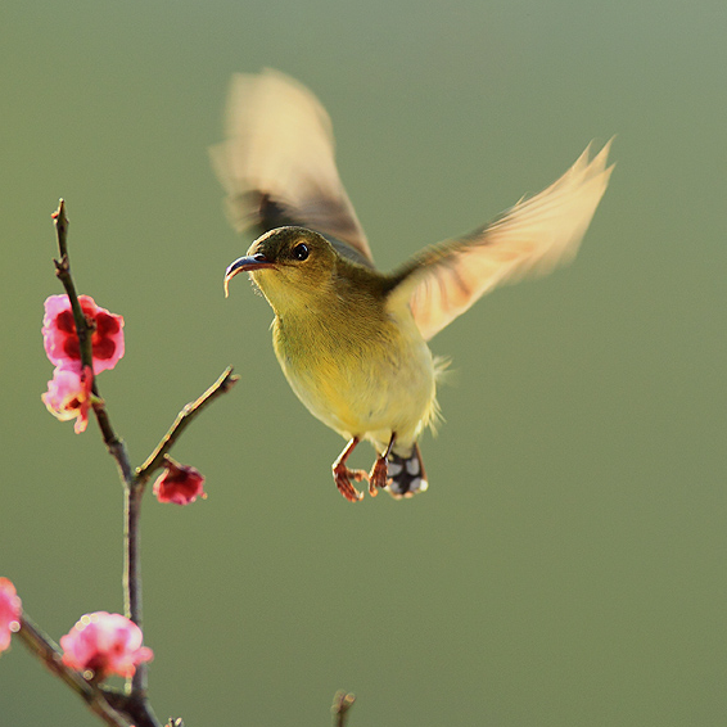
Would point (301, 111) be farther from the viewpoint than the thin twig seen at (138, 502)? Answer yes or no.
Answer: Yes.
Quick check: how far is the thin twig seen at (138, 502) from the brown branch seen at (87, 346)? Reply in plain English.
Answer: Best guess: 33 mm.
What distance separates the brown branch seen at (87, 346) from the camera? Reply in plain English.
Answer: About 288 mm from the camera.
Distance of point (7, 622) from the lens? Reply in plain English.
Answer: The camera is 240 mm from point (7, 622).
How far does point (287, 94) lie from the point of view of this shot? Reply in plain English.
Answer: Its depth is about 422 mm.
